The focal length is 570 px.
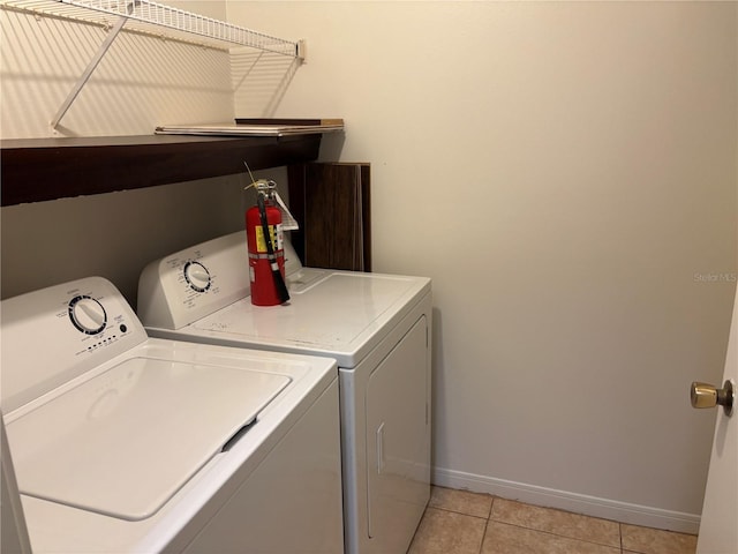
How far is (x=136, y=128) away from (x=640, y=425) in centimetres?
191

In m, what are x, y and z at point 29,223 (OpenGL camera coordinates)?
(-0.83, 0.13, -1.40)

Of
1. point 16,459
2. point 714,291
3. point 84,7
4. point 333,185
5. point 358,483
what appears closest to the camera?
point 16,459

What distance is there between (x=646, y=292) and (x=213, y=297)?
1.37 meters

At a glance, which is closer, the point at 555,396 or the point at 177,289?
the point at 177,289

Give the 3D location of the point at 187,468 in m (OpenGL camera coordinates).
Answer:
(-0.30, -0.31, -0.94)

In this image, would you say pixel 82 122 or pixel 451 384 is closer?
pixel 82 122

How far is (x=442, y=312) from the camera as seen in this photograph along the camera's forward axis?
6.94 feet

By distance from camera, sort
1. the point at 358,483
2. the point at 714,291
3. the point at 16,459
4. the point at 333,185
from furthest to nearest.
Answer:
the point at 333,185, the point at 714,291, the point at 358,483, the point at 16,459

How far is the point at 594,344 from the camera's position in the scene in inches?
76.7

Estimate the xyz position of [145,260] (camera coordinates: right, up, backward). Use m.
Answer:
(-0.70, 0.05, -1.80)

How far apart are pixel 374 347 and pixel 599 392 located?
967mm

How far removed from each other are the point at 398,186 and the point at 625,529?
1.46 m

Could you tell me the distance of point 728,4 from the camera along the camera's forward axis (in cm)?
158

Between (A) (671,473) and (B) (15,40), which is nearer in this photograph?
(B) (15,40)

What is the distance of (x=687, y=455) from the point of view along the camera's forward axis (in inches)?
75.8

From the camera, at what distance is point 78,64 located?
4.93ft

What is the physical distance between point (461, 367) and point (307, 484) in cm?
107

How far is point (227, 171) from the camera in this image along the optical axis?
169 cm

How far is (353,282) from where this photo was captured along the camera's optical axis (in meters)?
1.98

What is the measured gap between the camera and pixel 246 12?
6.81 ft

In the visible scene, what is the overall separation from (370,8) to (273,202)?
752 mm

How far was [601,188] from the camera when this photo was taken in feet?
5.97
